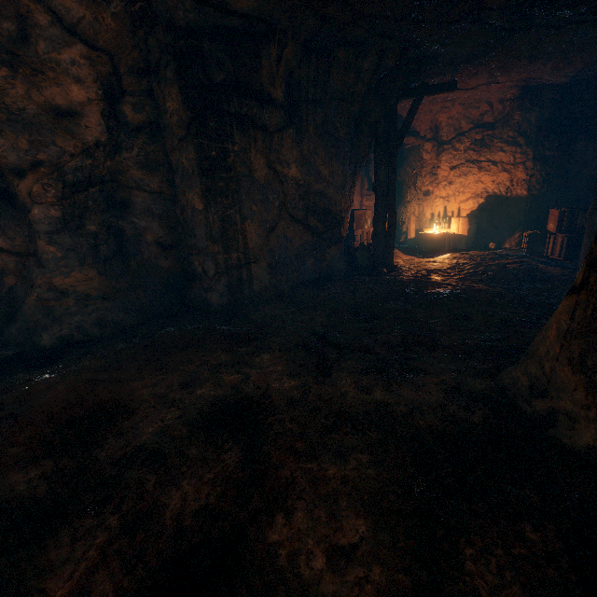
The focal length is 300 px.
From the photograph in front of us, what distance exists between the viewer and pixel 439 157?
10672 millimetres

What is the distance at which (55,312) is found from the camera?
4.69 m

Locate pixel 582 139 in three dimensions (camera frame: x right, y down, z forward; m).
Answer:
(7.91, -4.43, 8.31)

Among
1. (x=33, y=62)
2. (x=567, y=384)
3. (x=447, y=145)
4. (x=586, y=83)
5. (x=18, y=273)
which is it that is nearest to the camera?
(x=567, y=384)

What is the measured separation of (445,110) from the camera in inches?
368

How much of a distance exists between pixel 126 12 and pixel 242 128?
2072 millimetres

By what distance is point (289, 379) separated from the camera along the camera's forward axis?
10.5 ft

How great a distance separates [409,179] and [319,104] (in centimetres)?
635

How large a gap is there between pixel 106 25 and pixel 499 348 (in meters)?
6.84

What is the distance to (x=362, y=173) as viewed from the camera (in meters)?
13.3

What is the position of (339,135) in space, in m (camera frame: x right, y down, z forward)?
(0.90, -3.61, 6.63)

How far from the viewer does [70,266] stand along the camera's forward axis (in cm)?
496

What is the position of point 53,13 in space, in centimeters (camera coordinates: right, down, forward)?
(-315, -367, 385)

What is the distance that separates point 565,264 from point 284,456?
858cm

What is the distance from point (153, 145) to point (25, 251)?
9.39ft

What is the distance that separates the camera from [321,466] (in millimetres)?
2178

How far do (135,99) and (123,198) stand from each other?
1.70 meters

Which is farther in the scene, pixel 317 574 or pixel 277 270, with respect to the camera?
pixel 277 270

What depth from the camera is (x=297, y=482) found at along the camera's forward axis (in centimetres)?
206

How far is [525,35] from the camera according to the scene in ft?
18.0

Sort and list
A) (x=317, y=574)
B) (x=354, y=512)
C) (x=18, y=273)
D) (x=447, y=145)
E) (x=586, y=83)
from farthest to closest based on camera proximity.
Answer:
(x=447, y=145)
(x=586, y=83)
(x=18, y=273)
(x=354, y=512)
(x=317, y=574)

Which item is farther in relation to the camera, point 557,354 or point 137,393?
point 137,393

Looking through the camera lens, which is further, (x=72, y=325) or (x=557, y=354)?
(x=72, y=325)
